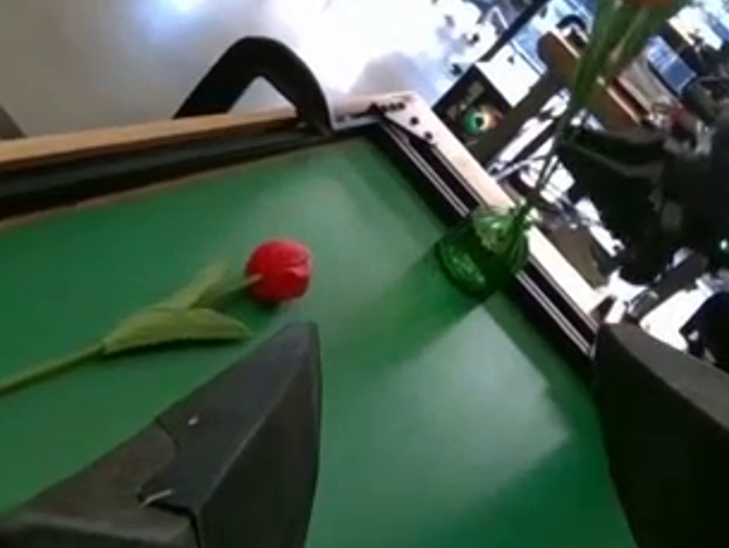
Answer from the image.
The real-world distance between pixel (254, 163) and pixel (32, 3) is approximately 1.777 meters.
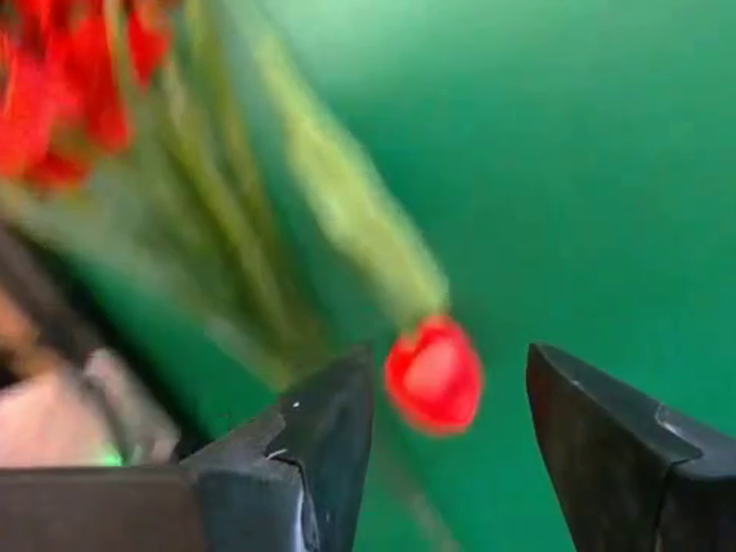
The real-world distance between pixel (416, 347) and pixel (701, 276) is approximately 0.122 meters.
